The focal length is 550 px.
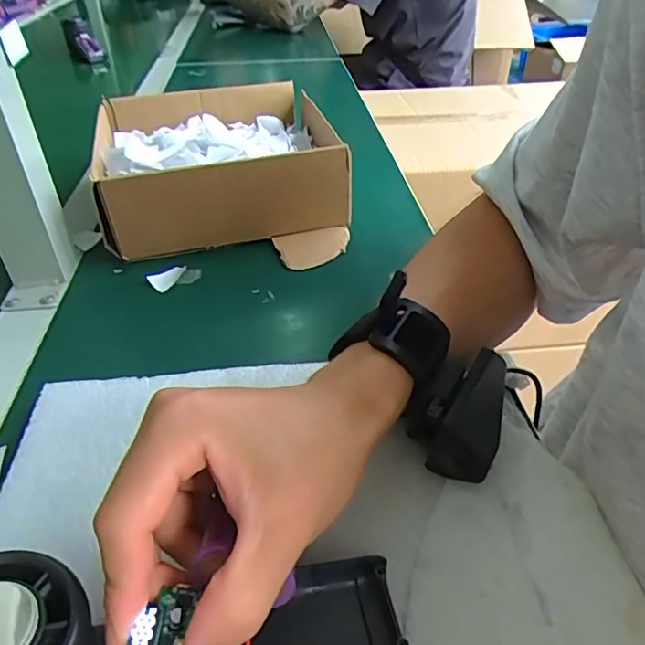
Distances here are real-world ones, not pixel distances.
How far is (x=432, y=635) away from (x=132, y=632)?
0.11 m

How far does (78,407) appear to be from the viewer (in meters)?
0.31

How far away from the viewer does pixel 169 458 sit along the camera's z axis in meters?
0.18

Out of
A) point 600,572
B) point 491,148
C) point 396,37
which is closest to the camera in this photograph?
point 600,572

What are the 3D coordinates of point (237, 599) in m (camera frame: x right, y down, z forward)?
(-0.026, 0.086, 0.169)

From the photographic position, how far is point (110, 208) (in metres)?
0.41

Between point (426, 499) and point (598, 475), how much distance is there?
0.08 metres

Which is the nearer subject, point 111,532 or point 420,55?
point 111,532

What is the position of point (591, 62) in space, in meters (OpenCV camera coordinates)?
(0.126, -0.121, 0.257)

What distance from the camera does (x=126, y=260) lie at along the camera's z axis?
445 mm

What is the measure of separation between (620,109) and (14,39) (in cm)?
38.4

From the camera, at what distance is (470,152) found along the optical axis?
3.452ft

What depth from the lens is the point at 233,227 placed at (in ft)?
1.48

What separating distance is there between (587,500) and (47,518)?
252 millimetres

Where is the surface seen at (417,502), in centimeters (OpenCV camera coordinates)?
(4.5, 8.5, 25.8)

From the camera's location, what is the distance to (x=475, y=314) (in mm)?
305

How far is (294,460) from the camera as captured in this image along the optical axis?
194mm

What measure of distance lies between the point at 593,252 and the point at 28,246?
1.246 ft

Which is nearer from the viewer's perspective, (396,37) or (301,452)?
(301,452)

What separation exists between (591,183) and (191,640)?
251mm

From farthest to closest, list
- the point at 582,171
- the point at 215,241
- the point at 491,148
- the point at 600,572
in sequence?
the point at 491,148 → the point at 215,241 → the point at 582,171 → the point at 600,572

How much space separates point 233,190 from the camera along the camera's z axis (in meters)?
0.43

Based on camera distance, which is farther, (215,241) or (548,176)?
(215,241)
